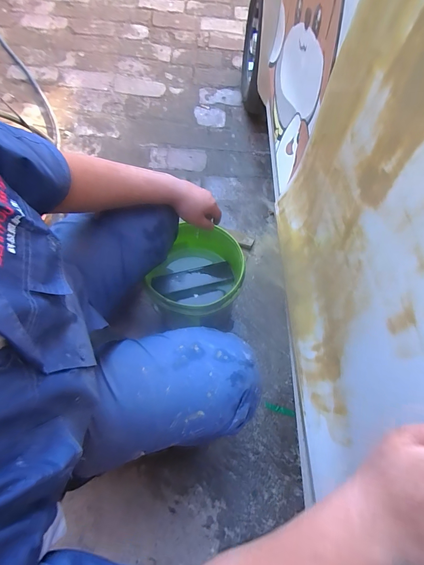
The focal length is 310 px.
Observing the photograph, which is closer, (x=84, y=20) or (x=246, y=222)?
(x=246, y=222)

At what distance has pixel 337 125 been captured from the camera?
43.9 centimetres

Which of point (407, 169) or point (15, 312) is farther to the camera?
point (407, 169)

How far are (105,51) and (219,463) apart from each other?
1717 millimetres

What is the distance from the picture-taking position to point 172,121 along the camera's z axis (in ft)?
4.363

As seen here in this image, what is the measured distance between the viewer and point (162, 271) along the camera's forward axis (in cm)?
89.6

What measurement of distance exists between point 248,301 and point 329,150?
63.4cm

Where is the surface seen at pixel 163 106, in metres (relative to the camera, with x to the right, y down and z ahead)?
(-0.210, -0.761, 1.352)

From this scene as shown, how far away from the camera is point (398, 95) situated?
305 millimetres

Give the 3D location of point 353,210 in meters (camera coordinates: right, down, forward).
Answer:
(0.181, -0.093, 0.403)

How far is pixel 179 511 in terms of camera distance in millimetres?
779

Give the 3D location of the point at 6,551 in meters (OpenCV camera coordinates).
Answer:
(-0.139, 0.182, 0.212)

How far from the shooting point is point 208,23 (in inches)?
61.93

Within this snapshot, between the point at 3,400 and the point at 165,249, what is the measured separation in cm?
47.6

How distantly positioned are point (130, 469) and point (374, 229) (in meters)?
0.817

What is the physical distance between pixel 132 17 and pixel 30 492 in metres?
1.901

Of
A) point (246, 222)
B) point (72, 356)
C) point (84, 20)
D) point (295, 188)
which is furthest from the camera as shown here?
point (84, 20)

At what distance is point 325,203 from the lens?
50.3 cm

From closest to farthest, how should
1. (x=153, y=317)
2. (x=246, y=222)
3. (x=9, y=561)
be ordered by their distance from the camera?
1. (x=9, y=561)
2. (x=153, y=317)
3. (x=246, y=222)

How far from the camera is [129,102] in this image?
134.6 cm

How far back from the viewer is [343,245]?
0.435 metres

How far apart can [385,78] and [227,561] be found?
1.627 ft

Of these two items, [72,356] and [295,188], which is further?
[295,188]
